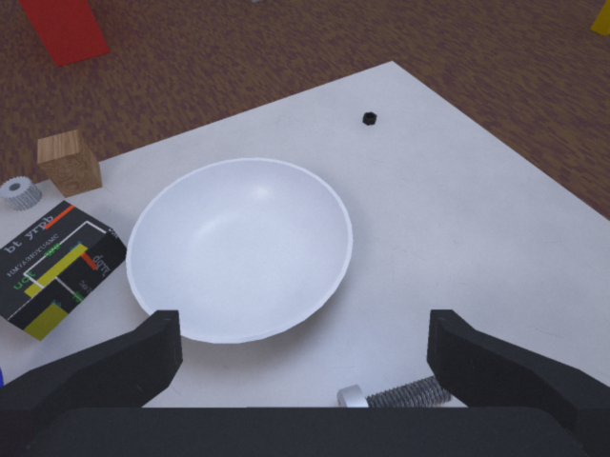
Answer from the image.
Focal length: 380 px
- Is the block at (69, 163) more remote from the camera than the nut at (369, 118)? Yes or no?
- no
- How far is the box at (55, 268) from me, looking through this camera?
- 24.8 centimeters
- Which is the closer of the two, the gear at (20, 193) or the bolt at (397, 396)?
- the bolt
- The bowl at (240, 249) to the block at (69, 163), how far?
- 16.3 centimeters
- I'd like the distance from the camera to the bowl at (240, 249).
- 29.0 centimeters
